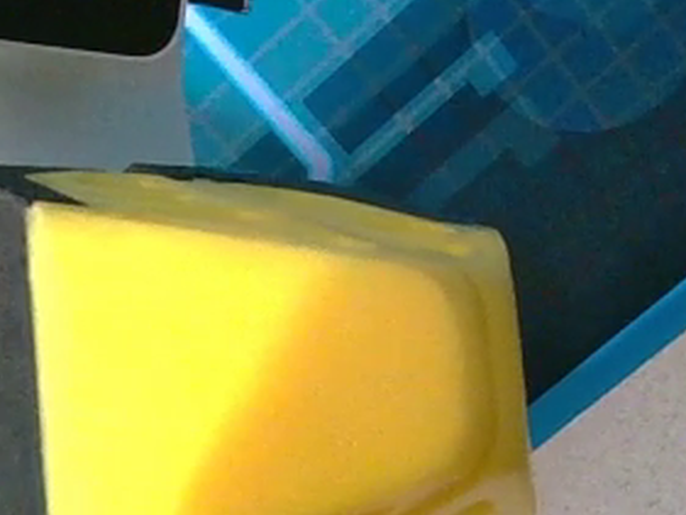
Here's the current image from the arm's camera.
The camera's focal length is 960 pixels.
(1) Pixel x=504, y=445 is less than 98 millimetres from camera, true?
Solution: yep
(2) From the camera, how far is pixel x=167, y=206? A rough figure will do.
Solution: About 81 millimetres from the camera.
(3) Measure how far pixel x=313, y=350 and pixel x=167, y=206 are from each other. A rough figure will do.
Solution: That's roughly 21 millimetres.
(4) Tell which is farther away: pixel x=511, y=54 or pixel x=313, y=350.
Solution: Pixel x=511, y=54, it's more distant.
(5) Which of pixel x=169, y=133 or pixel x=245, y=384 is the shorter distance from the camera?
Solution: It looks like pixel x=245, y=384 is nearer.
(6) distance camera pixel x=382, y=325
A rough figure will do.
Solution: Close to 68 millimetres.
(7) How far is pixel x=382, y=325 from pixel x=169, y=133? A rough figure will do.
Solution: I get 95 millimetres.
